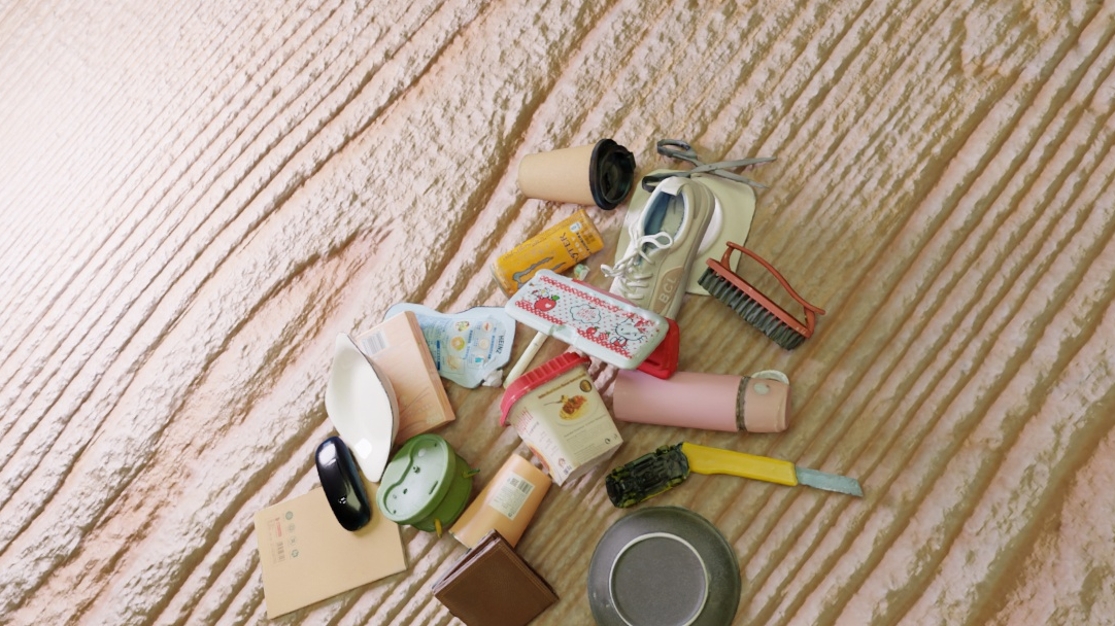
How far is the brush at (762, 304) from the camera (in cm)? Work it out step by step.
Opposite edges: (708, 258), (810, 337)
True size across the view ≈ 15.1 cm
Size in the image = √((810 − 708)² + (337 − 258)²) = 129 px
Focal length ≈ 950 px
Depth = focal length × true size / size in the image = 950 × 15.1 / 129 = 111.2 cm
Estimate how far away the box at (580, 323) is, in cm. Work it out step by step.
Opposite edges: (510, 298), (676, 365)
True size across the view ≈ 20.8 cm
Size in the image = √((676 − 510)² + (365 − 298)²) = 179 px
Depth = focal length × true size / size in the image = 950 × 20.8 / 179 = 110.4 cm
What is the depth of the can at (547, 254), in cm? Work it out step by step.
Opposite edges: (498, 284), (596, 227)
True size across the view ≈ 14.8 cm
Size in the image = √((596 − 498)² + (284 − 227)²) = 113 px
Depth = focal length × true size / size in the image = 950 × 14.8 / 113 = 124.4 cm
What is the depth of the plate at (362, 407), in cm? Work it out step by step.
Opposite edges: (340, 333), (377, 482)
True size across the view ≈ 19.9 cm
Size in the image = √((377 − 340)² + (482 − 333)²) = 154 px
Depth = focal length × true size / size in the image = 950 × 19.9 / 154 = 122.8 cm
